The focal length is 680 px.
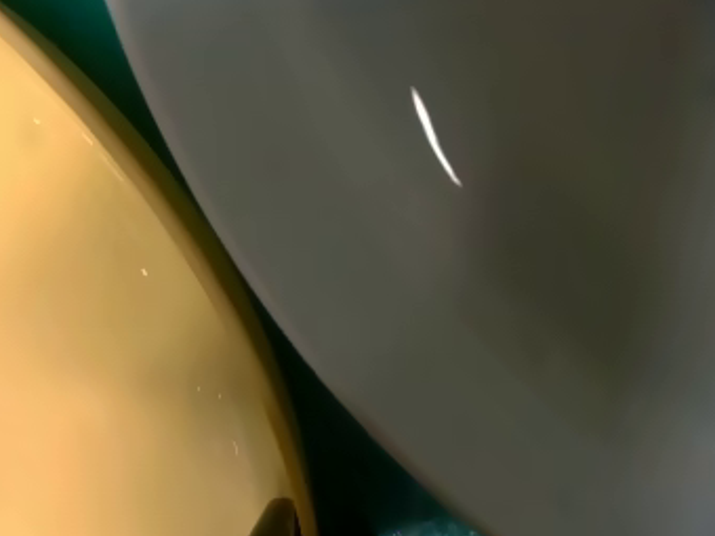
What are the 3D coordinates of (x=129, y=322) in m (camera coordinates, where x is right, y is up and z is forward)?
(-0.032, -0.008, 0.094)

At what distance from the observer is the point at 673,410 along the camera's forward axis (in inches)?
3.14

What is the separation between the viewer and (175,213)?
3.46 inches

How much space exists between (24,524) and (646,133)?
0.11 m

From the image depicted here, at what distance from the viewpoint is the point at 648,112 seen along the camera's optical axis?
0.07 m

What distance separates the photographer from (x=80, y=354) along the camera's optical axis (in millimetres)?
98

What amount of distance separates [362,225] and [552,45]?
2.8cm

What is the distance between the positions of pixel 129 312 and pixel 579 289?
0.06 metres

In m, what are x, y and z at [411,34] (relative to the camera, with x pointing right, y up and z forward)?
(0.005, 0.024, 0.072)

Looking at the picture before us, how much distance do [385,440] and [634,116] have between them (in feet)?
0.15

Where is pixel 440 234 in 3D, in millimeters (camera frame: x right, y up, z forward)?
(9, 4, 79)

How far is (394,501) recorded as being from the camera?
9.0 cm

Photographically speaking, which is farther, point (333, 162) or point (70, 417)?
point (70, 417)

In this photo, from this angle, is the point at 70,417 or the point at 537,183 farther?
the point at 70,417

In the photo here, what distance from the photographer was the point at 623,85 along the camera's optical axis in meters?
0.07

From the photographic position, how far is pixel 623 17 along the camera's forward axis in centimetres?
6.7

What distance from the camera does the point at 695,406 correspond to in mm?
79

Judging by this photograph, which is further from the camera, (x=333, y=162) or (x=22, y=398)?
(x=22, y=398)

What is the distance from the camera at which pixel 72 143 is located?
3.43 inches

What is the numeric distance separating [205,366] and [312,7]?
1.91 inches

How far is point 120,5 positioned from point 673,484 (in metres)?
0.09
